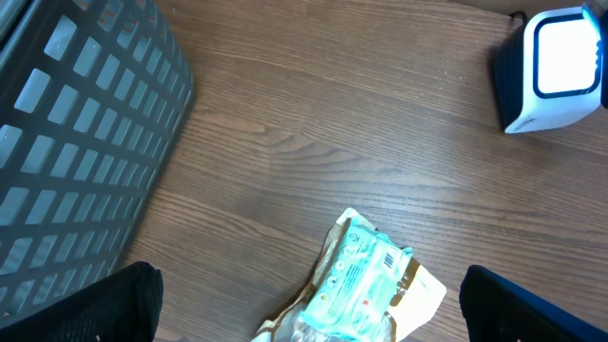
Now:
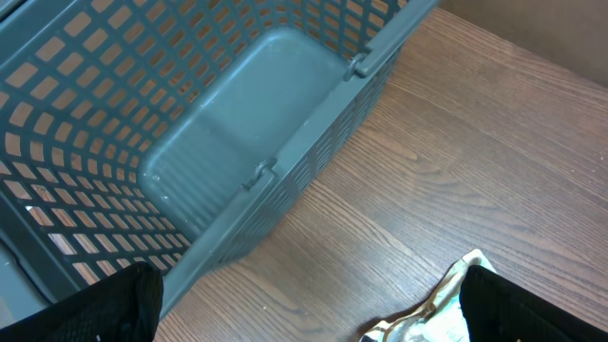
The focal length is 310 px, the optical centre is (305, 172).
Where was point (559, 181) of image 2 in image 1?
[412, 110]
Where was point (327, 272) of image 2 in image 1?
[201, 286]
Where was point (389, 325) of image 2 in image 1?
[274, 322]
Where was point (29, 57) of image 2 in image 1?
out of view
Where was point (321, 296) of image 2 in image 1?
[203, 315]
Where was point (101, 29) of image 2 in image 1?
out of view
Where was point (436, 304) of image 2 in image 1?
[315, 283]
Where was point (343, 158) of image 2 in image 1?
[185, 154]
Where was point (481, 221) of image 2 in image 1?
[346, 177]
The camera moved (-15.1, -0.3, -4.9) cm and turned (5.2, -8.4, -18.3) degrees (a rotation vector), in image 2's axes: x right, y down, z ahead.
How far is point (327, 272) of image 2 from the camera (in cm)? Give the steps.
Match in image 1: (201, 286)
Lens distortion: small
Without the rotation = (201, 286) rotated by (-5.2, 8.4, 18.3) degrees = (212, 281)
Disparity in x = 212 - 327 = -115 px
Pixels from centre = 212 - 305 = -93 px
Depth = (focal length * move right - pixels from centre * move ahead) / disparity = (310 * (-15.1) - (-93) * (-4.9)) / (-115) = (-4681 - 455.7) / (-115) = -5136.7 / (-115) = 44.7 cm
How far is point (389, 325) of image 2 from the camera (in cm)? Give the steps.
Match in image 1: (274, 322)
Lens distortion: small
Without the rotation = (274, 322) rotated by (-5.2, 8.4, 18.3) degrees = (267, 344)
Disparity in x = 267 - 389 = -122 px
Pixels from centre = 267 - 305 = -38 px
Depth = (focal length * move right - pixels from centre * move ahead) / disparity = (310 * (-15.1) - (-38) * (-4.9)) / (-122) = (-4681 - 186.2) / (-122) = -4867.2 / (-122) = 39.9 cm
